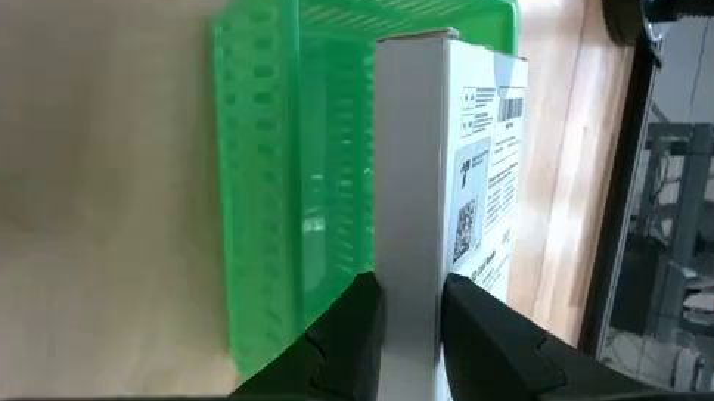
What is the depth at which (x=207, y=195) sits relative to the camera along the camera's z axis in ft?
0.541

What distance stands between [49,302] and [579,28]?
37.9 cm

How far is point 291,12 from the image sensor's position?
114 millimetres

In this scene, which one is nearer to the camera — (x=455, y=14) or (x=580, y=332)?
(x=455, y=14)

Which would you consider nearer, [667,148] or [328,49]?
[328,49]

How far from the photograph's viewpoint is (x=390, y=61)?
0.087 metres

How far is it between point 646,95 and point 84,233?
1.629ft

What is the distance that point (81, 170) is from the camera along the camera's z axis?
136 millimetres

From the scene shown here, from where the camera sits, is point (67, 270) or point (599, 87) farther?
point (599, 87)

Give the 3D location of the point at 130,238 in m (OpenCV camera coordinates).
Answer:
(-0.069, 0.012, 0.148)

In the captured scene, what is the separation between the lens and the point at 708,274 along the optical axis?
2.542 metres

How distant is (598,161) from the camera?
1.431ft

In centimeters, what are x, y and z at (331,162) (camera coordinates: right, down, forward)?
(-1.1, -1.5, 20.0)

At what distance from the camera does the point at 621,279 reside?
239.3cm

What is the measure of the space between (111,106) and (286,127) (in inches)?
2.32

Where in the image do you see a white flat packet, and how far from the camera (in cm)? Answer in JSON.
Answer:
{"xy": [453, 177], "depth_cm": 9.2}

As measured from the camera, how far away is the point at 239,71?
0.137m

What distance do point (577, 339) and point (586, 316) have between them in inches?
1.00
